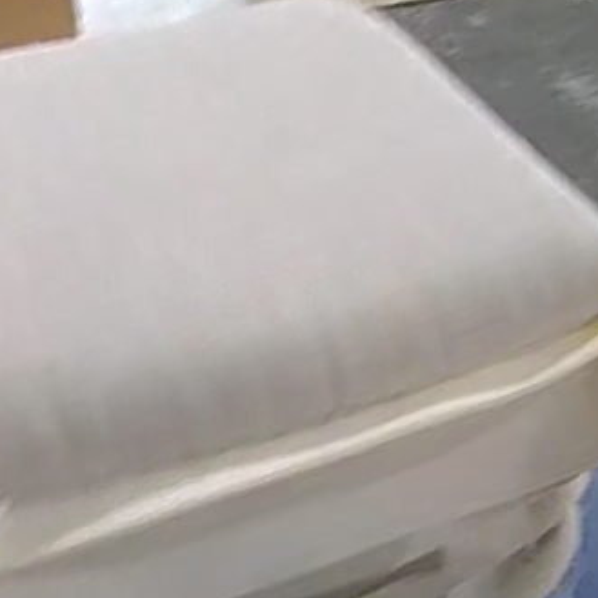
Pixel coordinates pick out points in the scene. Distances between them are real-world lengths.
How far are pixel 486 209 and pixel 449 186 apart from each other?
0.03 metres

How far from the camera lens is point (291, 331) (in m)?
0.54

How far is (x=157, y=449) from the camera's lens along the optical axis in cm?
50.0

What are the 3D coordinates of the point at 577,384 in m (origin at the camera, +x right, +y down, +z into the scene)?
(0.158, 0.048, 0.603)

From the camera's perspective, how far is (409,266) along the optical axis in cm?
57.3

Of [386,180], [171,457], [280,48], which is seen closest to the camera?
[171,457]

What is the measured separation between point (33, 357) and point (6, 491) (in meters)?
0.07

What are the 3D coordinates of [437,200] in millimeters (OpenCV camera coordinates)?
(80, -58, 602)

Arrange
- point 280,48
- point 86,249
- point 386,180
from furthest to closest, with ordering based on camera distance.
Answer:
point 280,48
point 386,180
point 86,249

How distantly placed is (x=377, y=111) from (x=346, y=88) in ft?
0.10

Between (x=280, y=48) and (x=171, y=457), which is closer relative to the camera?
(x=171, y=457)

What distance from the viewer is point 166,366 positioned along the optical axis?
514mm

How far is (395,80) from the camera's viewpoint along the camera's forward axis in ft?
2.20

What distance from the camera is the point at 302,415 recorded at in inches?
20.80

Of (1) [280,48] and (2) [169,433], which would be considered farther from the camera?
(1) [280,48]

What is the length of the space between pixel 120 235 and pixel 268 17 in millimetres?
235

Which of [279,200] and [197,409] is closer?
[197,409]

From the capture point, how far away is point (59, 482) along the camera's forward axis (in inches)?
19.07

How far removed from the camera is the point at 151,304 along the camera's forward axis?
1.756 feet

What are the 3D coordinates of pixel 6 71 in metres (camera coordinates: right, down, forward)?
(-0.202, -0.157, 0.678)

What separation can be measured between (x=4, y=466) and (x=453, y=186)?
0.31 m

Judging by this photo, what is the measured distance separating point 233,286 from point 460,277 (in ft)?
0.42

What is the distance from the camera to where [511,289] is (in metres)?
0.58
